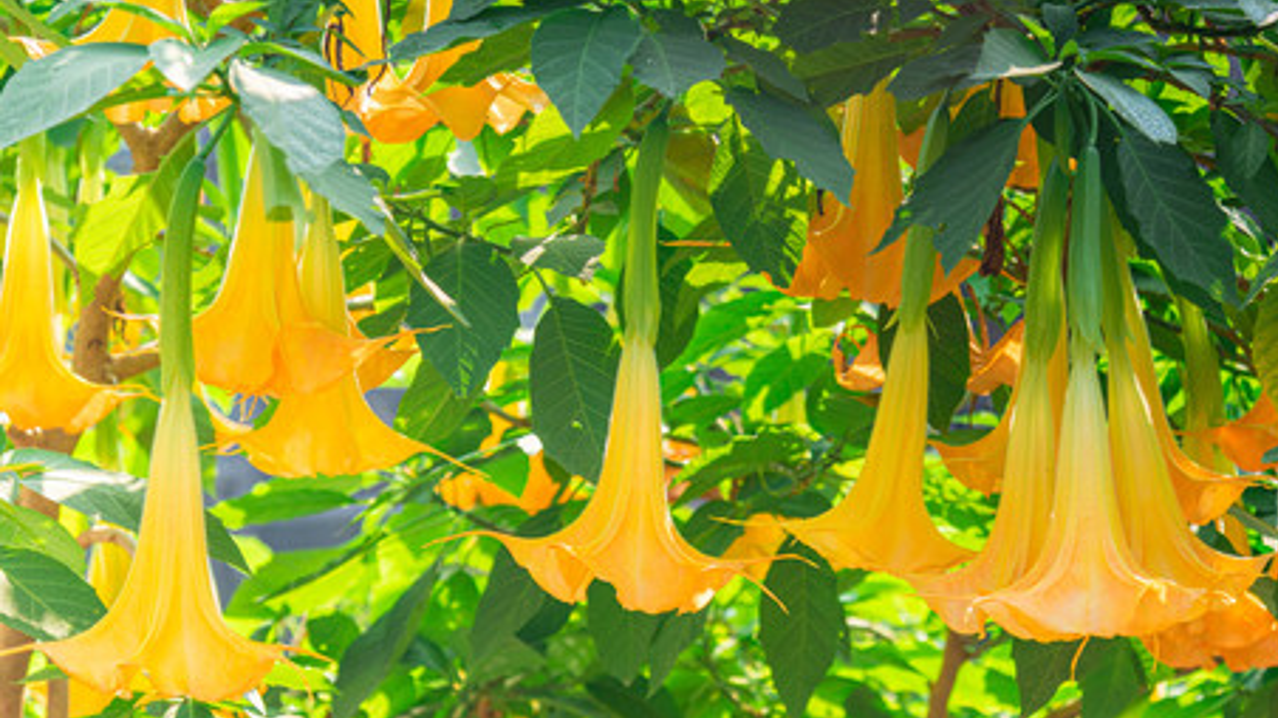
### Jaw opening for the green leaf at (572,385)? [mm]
46 millimeters.

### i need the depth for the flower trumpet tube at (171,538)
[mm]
1192 millimeters.

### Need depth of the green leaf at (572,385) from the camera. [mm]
1421 millimeters.

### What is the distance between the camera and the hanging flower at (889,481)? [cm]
132.8 centimeters.

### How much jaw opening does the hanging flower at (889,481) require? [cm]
9.7 centimeters.

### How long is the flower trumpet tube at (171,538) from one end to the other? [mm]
251 millimeters.

